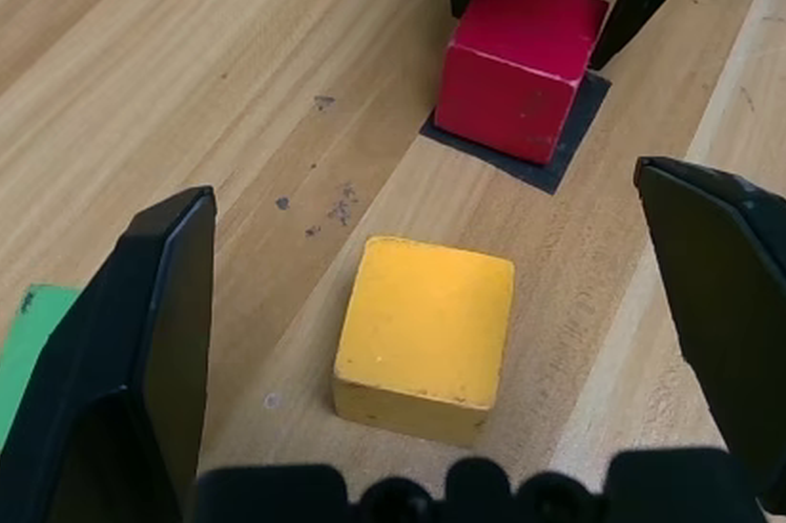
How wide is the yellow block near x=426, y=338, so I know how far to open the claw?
Just about 3.9 cm.

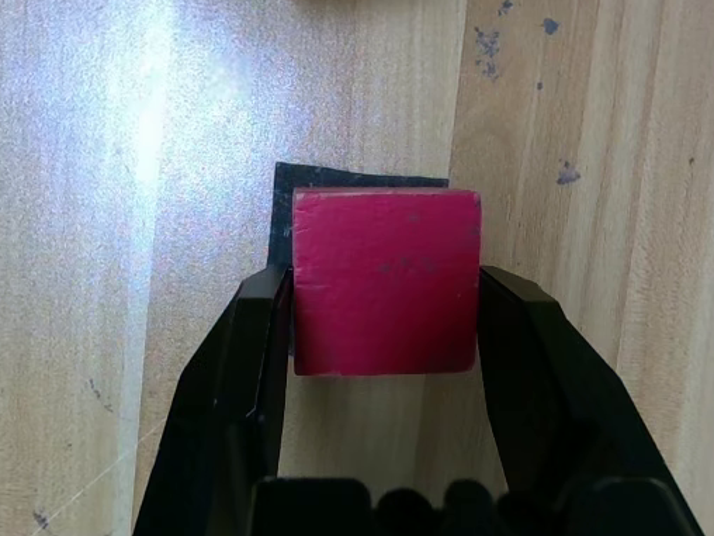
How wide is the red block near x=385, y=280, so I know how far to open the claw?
Just about 3.8 cm.

